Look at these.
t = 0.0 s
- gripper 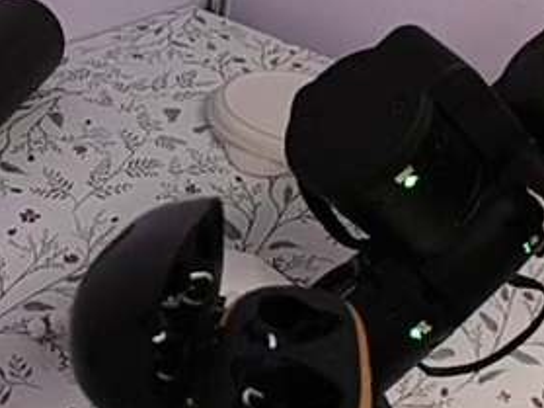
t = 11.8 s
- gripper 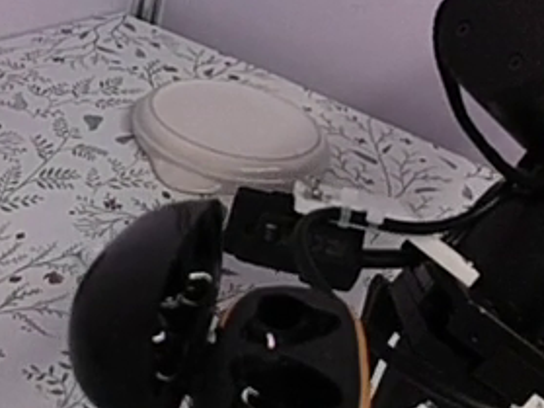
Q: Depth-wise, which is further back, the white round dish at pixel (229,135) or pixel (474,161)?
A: Pixel (474,161)
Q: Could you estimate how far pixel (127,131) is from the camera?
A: 58.2 cm
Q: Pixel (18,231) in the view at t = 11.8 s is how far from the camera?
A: 42.6 cm
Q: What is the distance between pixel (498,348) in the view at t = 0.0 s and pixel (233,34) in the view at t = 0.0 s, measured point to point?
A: 57.5 cm
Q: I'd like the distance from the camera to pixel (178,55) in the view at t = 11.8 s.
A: 76.9 cm
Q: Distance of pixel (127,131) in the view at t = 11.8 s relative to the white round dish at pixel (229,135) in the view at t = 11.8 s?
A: 9.3 cm
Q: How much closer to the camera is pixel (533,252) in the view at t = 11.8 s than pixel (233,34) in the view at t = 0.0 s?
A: 64.1 cm
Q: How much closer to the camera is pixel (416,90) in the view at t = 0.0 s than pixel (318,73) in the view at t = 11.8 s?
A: 60.6 cm
